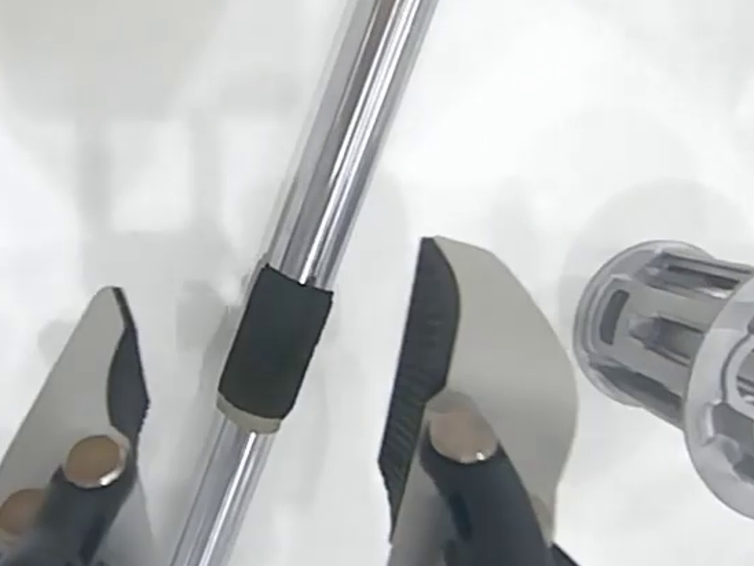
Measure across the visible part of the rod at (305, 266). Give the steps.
Real span ~ 1.8 cm
Edge pixels: (264, 252), (334, 277)
Span in pixels = sqrt((334 - 264)**2 + (277 - 252)**2) = 74 px
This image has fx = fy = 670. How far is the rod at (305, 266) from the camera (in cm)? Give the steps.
Distance from the camera = focal length * real span / span in pixels = 670 * 1.8 / 74 = 16.3 cm
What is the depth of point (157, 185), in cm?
16.0
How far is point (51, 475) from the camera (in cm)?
8.6
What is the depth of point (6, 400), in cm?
16.7
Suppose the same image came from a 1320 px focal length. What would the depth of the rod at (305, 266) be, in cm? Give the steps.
Distance from the camera = focal length * real span / span in pixels = 1320 * 1.8 / 74 = 32.1 cm
